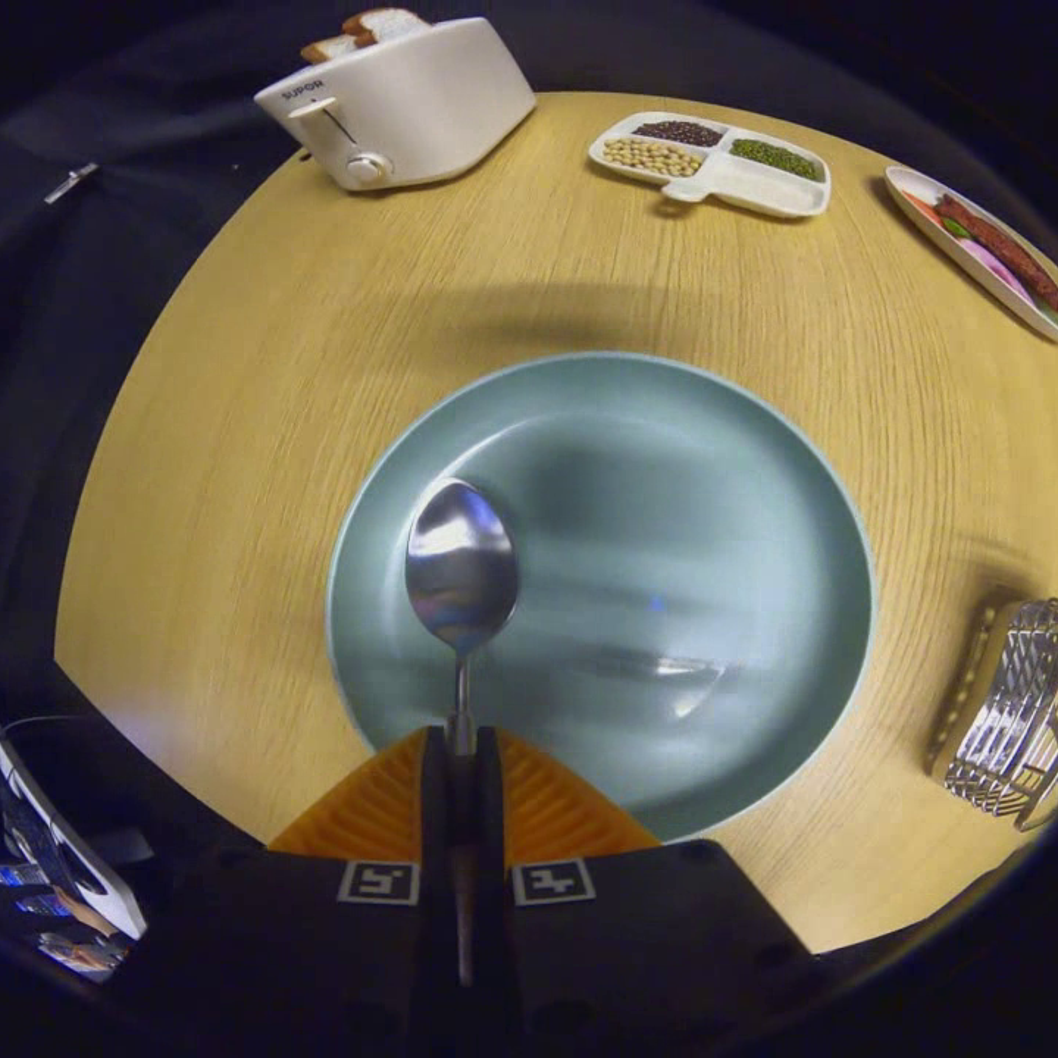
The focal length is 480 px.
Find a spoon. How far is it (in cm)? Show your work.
Location: (459, 560)
Endpoints: (426, 627), (515, 602)
Size in the image = √((515 − 426)² + (627 − 602)²) = 92 px
Physical size ≈ 3.7 cm
Depth = focal length × physical size / size in the image = 480 × 3.7 / 92 = 19.3 cm
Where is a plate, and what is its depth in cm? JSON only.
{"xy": [673, 659], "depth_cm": 16.1}
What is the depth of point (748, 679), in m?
0.149
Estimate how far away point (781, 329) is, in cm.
16.7
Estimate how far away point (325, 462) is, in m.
0.234
